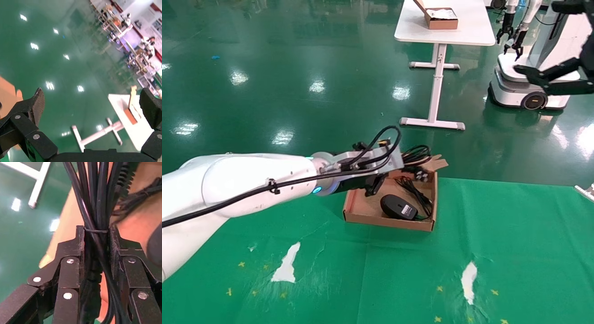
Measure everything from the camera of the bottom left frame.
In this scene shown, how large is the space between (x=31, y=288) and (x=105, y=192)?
7.7cm

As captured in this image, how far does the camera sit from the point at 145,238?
31.4cm

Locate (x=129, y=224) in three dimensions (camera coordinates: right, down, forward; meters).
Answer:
(0.073, -0.028, 0.333)

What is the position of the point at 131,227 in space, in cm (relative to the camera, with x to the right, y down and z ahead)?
(7.6, -2.4, 33.0)

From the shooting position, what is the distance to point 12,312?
90 mm

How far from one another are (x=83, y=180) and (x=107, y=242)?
0.045 meters

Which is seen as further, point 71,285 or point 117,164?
point 117,164

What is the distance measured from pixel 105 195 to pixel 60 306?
0.266 ft

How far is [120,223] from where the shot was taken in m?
0.342

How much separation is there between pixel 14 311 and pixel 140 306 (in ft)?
0.167

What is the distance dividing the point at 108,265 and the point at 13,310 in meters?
0.076

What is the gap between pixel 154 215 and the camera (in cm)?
30.9

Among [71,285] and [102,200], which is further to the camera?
[102,200]

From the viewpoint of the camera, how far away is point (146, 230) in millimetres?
313

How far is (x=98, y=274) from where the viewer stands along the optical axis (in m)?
0.158

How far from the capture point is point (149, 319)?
0.084 metres

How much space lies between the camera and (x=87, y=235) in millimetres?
151

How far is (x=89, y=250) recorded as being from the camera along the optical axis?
6.02 inches

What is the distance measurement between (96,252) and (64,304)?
65 mm

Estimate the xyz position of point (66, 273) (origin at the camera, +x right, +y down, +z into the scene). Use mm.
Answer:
(-7, 15, 110)
